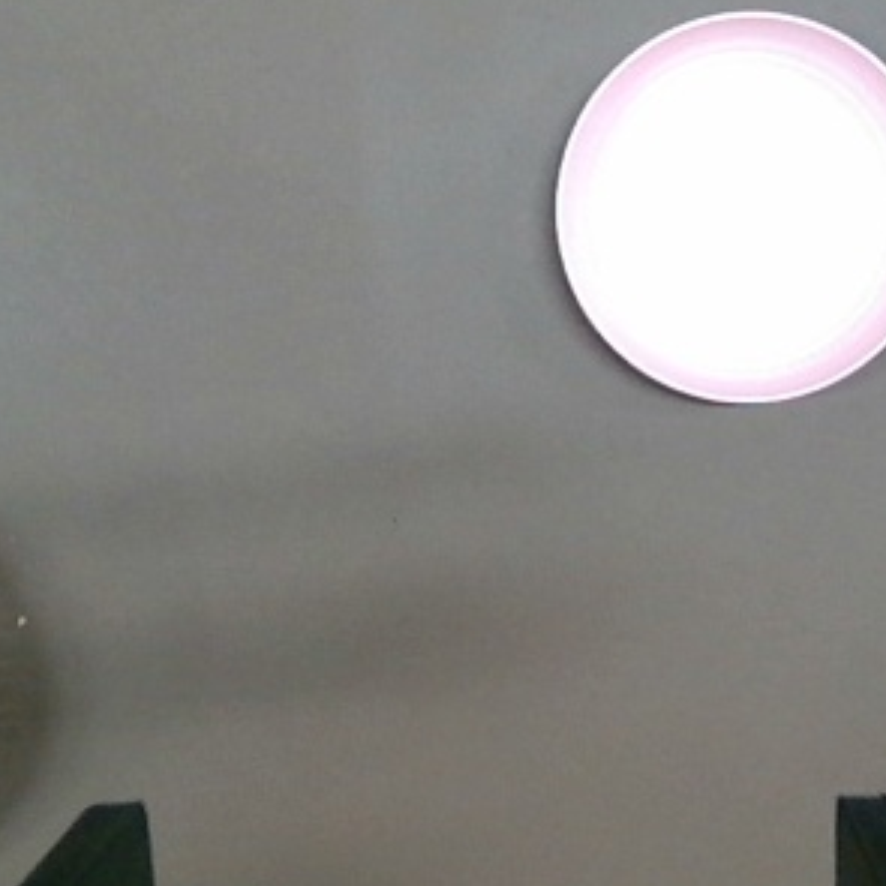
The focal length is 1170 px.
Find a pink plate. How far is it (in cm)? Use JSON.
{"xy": [749, 178], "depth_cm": 60.1}
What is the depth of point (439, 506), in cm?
63.0
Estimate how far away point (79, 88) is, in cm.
60.7
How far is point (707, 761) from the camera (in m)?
0.65
